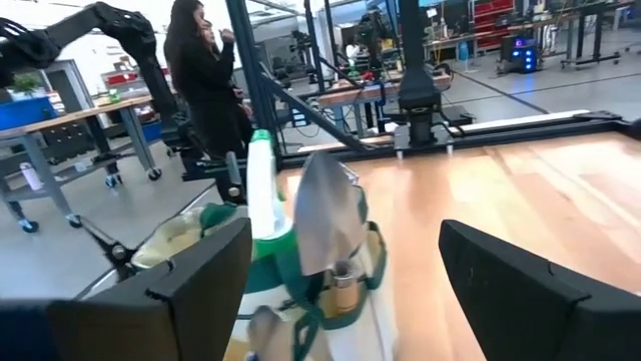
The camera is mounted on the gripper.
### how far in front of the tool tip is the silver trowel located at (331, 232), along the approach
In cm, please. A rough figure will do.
7

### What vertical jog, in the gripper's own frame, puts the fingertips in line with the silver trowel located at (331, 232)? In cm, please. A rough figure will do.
down by 4

